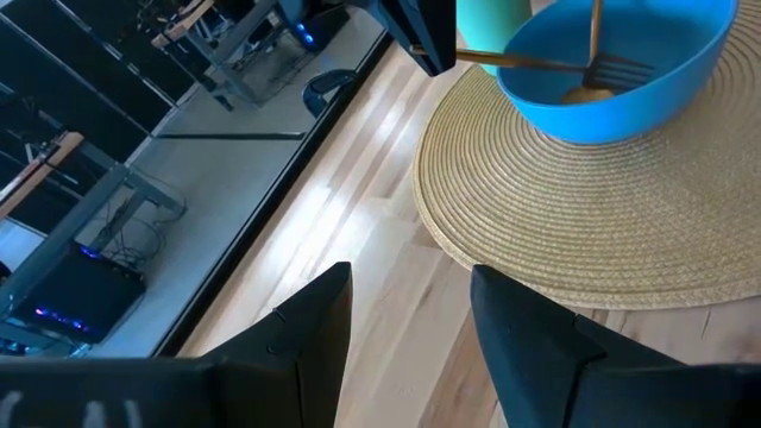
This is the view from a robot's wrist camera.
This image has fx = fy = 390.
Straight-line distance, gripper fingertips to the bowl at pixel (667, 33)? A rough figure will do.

32 centimetres, roughly.

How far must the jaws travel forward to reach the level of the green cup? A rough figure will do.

Still 31 centimetres.

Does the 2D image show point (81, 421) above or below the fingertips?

In the 2D image, point (81, 421) is below the fingertips.

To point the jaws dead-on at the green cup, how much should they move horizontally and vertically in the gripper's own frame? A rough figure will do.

9 centimetres to the right and 11 centimetres up, roughly.

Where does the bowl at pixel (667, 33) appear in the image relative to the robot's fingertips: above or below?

In the image, the bowl at pixel (667, 33) is above the robot's fingertips.

